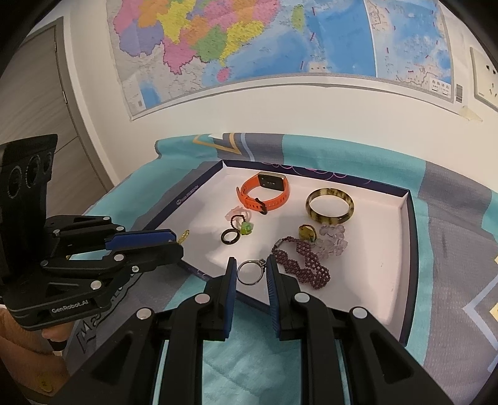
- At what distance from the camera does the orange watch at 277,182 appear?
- 26.0 centimeters.
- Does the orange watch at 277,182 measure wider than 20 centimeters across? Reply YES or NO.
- NO.
